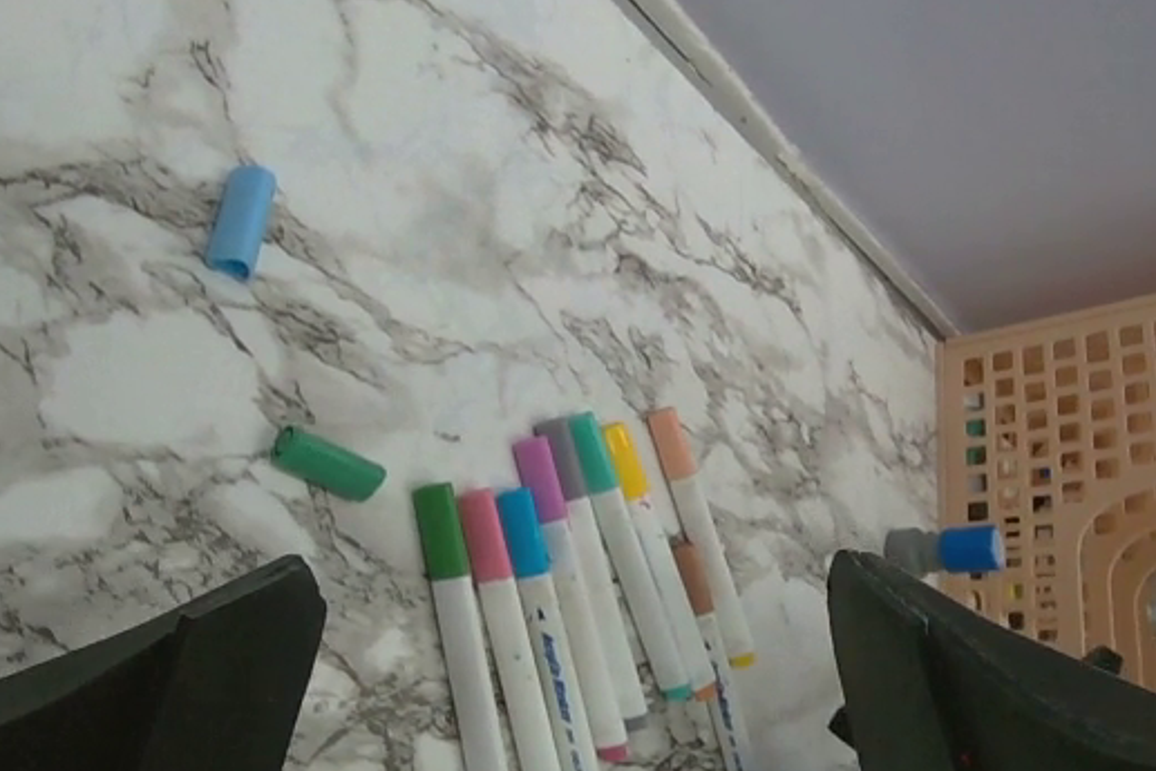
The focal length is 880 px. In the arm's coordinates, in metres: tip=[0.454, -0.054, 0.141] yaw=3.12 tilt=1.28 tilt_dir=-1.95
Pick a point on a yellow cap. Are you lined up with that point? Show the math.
Yellow cap: pixel (618, 439)
Where the gripper would land if it went straight down: (219, 610)
Gap right in the picture ≈ 0.144 m
Gap up in the picture ≈ 0.073 m
Picture right, in the arm's axes = (cos(yaw), sin(yaw)) = (cos(3.12), sin(3.12)) = (-1.000, 0.022)
Picture up, in the arm's axes = (-sin(yaw), cos(yaw)) = (-0.022, -1.000)
Move = gap right × picture right + gap up × picture up = 0.144 × (-1.000, 0.022) + 0.073 × (-0.022, -1.000) = (-0.146, -0.070) m
Goal = tip + move = (0.454, -0.054) + (-0.146, -0.070) = (0.308, -0.124) m
Length of the move = √((-0.146)² + (-0.070)²) = 0.162 m
Lined up (within 0.02 m)? 0.162 ≥ 0.02, so no
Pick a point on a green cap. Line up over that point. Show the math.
Green cap: pixel (434, 501)
Where the gripper would land if it went straight down: (219, 610)
Gap right in the picture ≈ 0.061 m
Gap up in the picture ≈ 0.036 m
Picture right, in the arm's axes = (cos(yaw), sin(yaw)) = (cos(3.12), sin(3.12)) = (-1.000, 0.022)
Picture up, in the arm's axes = (-sin(yaw), cos(yaw)) = (-0.022, -1.000)
Move = gap right × picture right + gap up × picture up = 0.061 × (-1.000, 0.022) + 0.036 × (-0.022, -1.000) = (-0.062, -0.035) m
Goal = tip + move = (0.454, -0.054) + (-0.062, -0.035) = (0.392, -0.089) m
Length of the move = √((-0.062)² + (-0.035)²) = 0.071 m
Lined up to begin with (within 0.02 m)? 0.071 ≥ 0.02, so no
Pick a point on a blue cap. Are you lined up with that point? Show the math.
Blue cap: pixel (513, 506)
Where the gripper would land if it went straight down: (219, 610)
Gap right in the picture ≈ 0.094 m
Gap up in the picture ≈ 0.040 m
Picture right, in the arm's axes = (cos(yaw), sin(yaw)) = (cos(3.12), sin(3.12)) = (-1.000, 0.022)
Picture up, in the arm's axes = (-sin(yaw), cos(yaw)) = (-0.022, -1.000)
Move = gap right × picture right + gap up × picture up = 0.094 × (-1.000, 0.022) + 0.040 × (-0.022, -1.000) = (-0.095, -0.038) m
Goal = tip + move = (0.454, -0.054) + (-0.095, -0.038) = (0.359, -0.092) m
Length of the move = √((-0.095)² + (-0.038)²) = 0.102 m
Lined up (within 0.02 m)? 0.102 ≥ 0.02, so no
